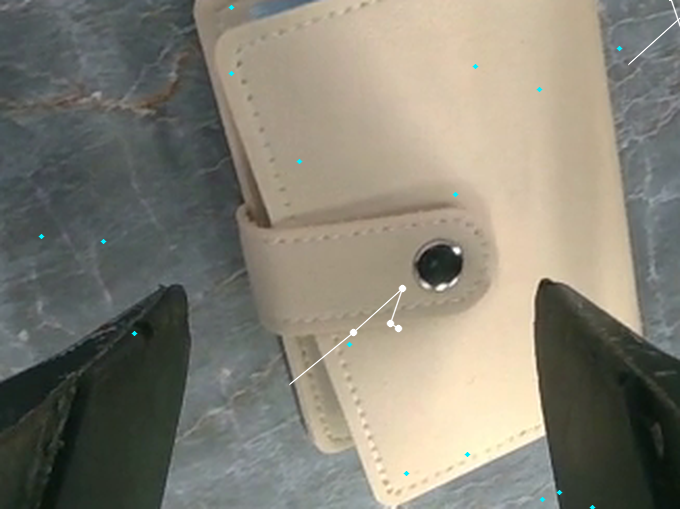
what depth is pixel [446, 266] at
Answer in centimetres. 15.3
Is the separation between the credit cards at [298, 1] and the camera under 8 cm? no
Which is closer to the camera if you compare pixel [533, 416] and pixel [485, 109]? pixel [485, 109]
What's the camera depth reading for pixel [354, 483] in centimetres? 19.6
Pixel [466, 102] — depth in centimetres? 14.8
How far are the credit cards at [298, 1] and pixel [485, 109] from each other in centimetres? 4.0
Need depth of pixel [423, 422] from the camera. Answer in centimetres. 16.9
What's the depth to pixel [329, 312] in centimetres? 15.4
